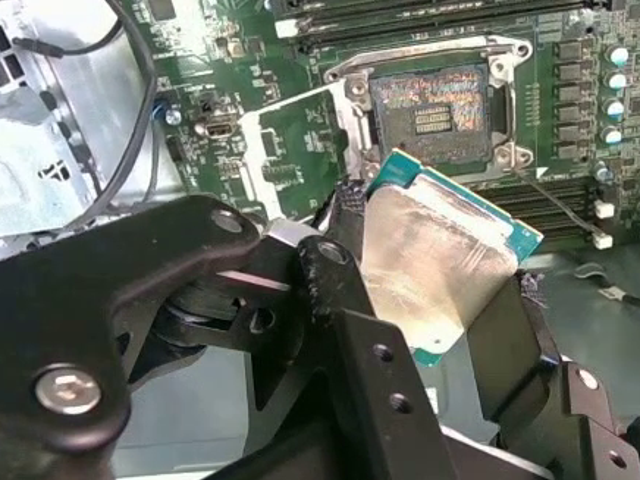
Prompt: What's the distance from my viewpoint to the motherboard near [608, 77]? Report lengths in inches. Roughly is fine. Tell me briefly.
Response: From the viewpoint of this photo, the motherboard near [608, 77] is 11 in away.

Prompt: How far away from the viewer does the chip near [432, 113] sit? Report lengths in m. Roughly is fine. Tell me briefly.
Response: The camera sees the chip near [432, 113] at a depth of 0.30 m.

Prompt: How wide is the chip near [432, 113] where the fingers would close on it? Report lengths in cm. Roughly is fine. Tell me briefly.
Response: The span of the chip near [432, 113] from edge to edge is 6 cm.

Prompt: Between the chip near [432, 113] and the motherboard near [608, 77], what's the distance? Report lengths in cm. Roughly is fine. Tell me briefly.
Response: A string stretched from the chip near [432, 113] to the motherboard near [608, 77] would measure 9 cm.

